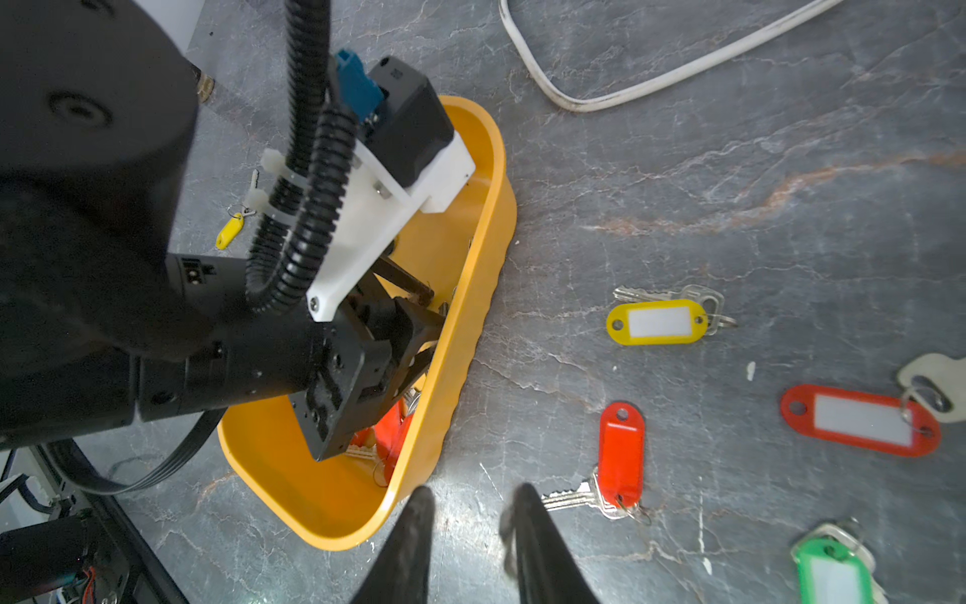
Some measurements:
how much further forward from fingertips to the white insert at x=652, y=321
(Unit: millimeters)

100 mm

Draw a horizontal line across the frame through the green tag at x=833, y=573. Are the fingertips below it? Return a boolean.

False

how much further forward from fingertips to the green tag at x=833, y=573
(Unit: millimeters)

17 mm

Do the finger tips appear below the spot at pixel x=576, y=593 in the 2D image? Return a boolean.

False

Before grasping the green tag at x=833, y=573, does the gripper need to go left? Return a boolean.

False

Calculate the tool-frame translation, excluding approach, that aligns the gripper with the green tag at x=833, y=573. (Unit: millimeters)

Right: 148 mm, then down: 69 mm

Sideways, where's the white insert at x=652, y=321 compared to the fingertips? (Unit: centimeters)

Right: 9.7 cm

